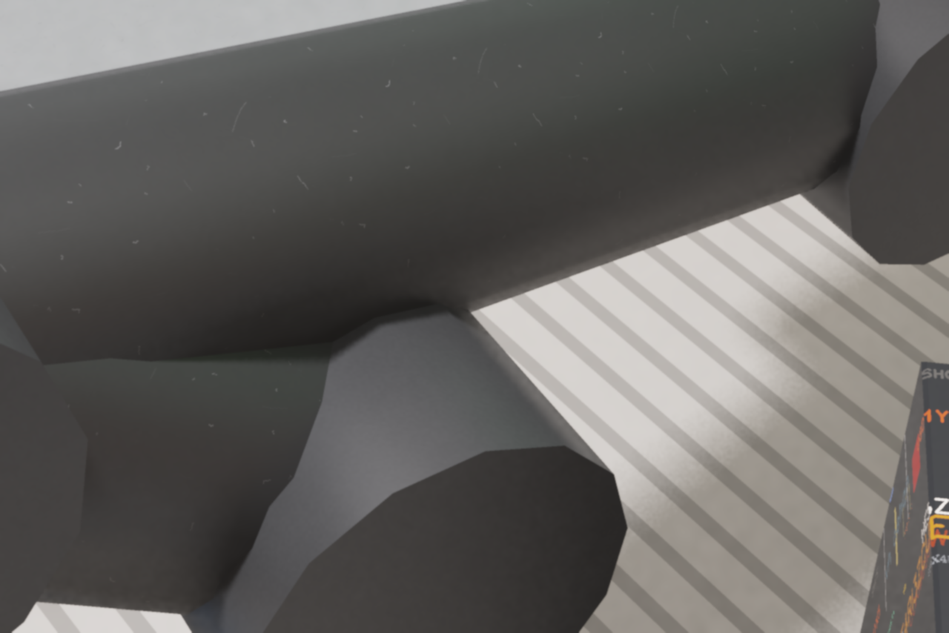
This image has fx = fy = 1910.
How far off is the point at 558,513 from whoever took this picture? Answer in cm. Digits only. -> 33.0
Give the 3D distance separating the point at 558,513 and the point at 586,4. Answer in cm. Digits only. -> 10.7
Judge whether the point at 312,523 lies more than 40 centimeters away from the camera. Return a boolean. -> False
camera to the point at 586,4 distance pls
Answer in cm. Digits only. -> 37.8
